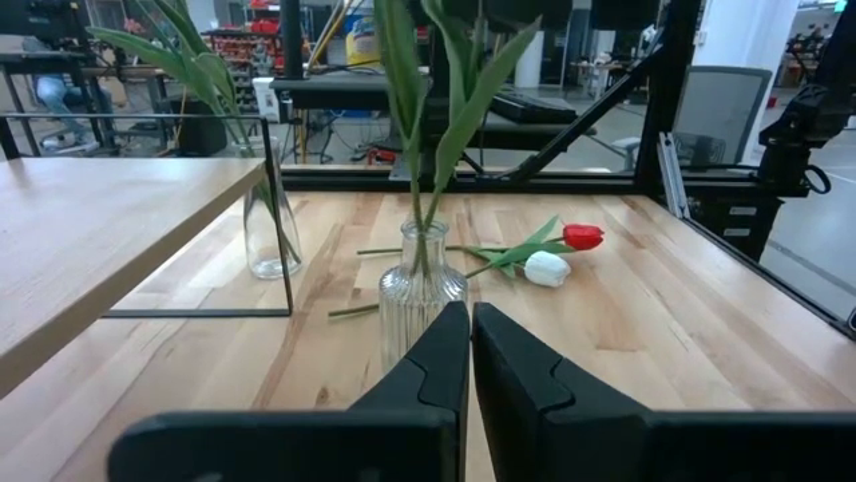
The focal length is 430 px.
Who's farther from the camera here, the white tulip or the vase at [417, 292]? That's the white tulip.
From this photo, how wide is the white tulip? Approximately 0.041 metres.
Estimate the true distance between the vase at [417, 292] and the white tulip at [549, 268]. My estimate is 0.214 metres.
